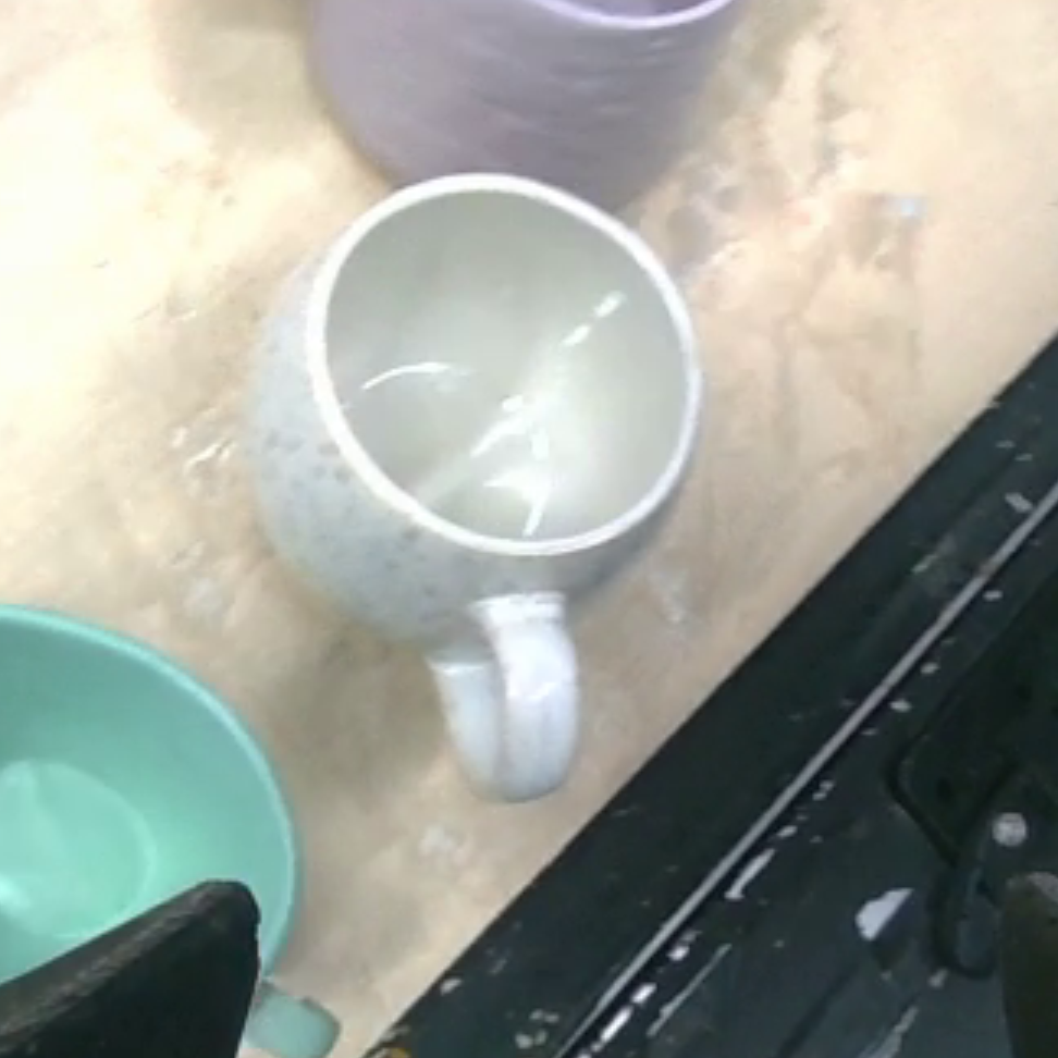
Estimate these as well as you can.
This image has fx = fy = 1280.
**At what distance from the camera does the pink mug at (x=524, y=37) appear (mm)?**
266

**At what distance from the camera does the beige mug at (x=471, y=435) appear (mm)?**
321

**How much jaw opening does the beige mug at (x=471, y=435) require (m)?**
0.081

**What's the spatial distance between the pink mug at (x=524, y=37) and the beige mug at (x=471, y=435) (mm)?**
94

